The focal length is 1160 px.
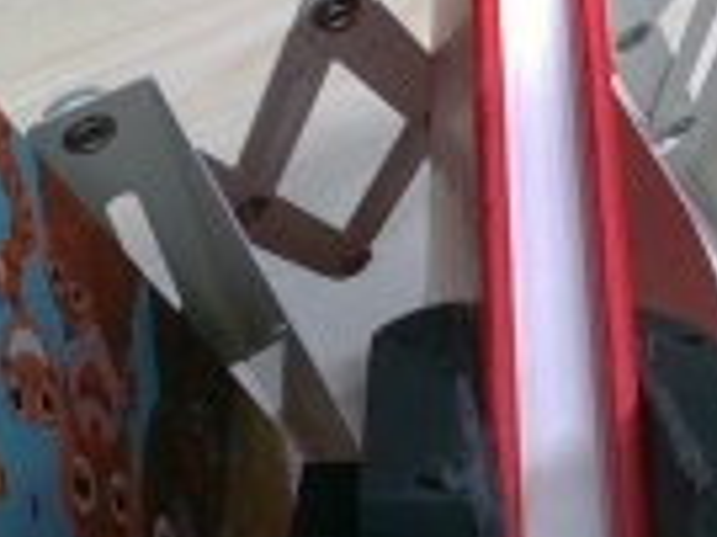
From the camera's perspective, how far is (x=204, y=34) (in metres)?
0.396

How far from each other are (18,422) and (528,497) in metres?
0.089

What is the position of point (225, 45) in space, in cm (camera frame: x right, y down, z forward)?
(-4.4, -7.4, 39.4)

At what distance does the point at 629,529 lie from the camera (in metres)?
0.084

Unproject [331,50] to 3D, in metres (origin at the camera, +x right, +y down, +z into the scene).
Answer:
(-0.005, -0.041, 0.222)

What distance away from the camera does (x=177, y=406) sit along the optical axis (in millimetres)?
228

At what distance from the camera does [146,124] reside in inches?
8.12

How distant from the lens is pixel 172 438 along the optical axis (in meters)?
0.219

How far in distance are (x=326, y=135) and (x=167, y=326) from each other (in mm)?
161

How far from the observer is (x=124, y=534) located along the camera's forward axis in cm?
18.6

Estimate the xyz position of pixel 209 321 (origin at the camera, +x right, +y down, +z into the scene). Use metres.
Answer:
(-0.034, 0.013, 0.273)

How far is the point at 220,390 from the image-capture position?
26.1 cm

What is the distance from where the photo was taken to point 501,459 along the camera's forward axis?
0.086 meters

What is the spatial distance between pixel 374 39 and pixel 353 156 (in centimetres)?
15.1

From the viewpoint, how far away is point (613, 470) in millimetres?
87
